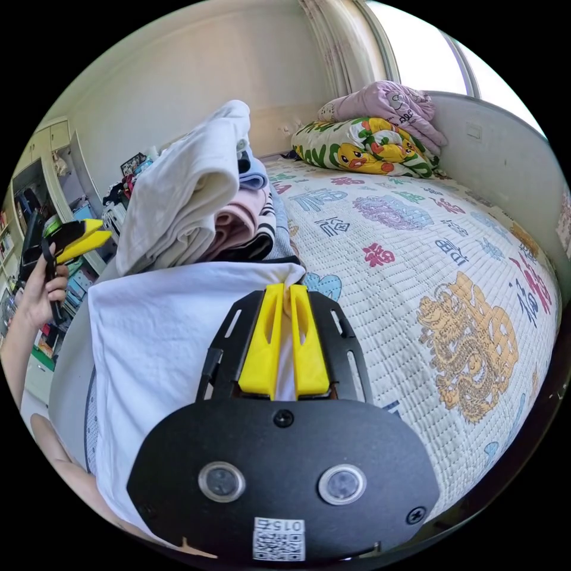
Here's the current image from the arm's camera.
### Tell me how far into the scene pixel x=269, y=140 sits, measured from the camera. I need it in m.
Around 1.769 metres.

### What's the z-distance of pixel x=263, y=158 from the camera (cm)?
Somewhere near 186.3 centimetres.

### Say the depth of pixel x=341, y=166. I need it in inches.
Estimated at 36.9 inches.

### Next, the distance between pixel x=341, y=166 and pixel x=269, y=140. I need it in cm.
My estimate is 161.6 centimetres.

